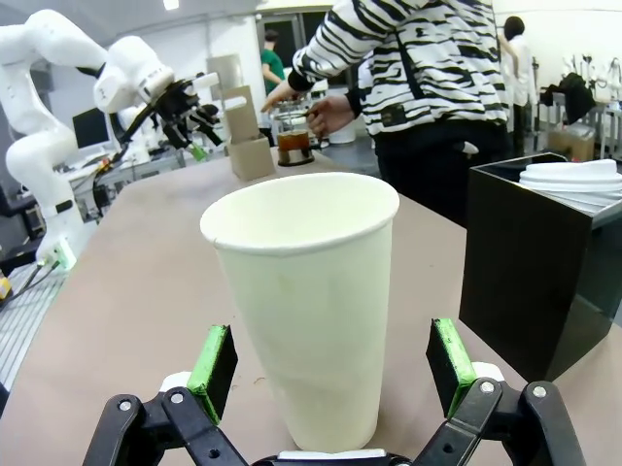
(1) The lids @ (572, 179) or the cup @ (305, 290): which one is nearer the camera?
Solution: the cup
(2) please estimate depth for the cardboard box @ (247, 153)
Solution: 813 millimetres
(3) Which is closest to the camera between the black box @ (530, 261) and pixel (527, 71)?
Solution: the black box @ (530, 261)
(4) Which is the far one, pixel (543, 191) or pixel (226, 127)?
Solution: pixel (226, 127)
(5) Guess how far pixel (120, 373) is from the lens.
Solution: 292 millimetres
